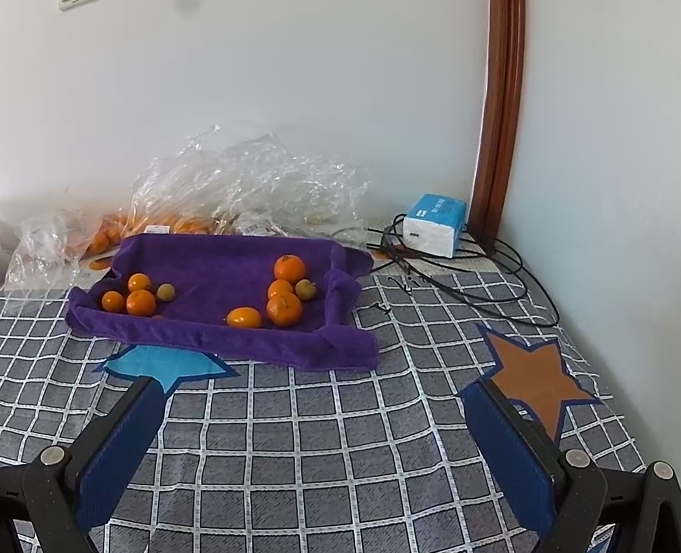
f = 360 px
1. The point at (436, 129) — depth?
0.642 m
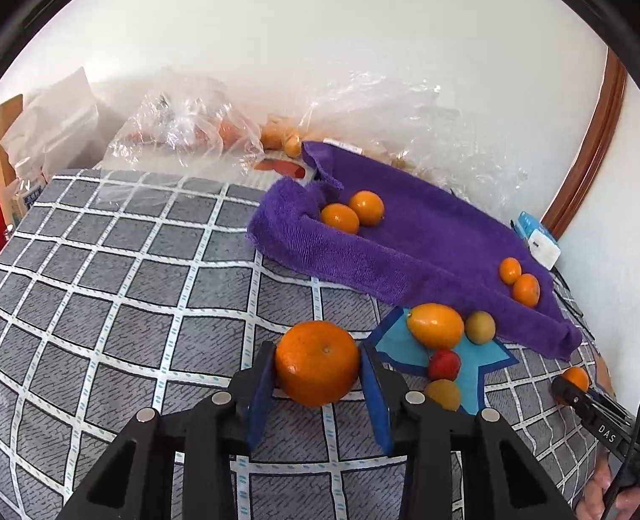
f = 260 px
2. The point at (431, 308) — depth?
0.159 m
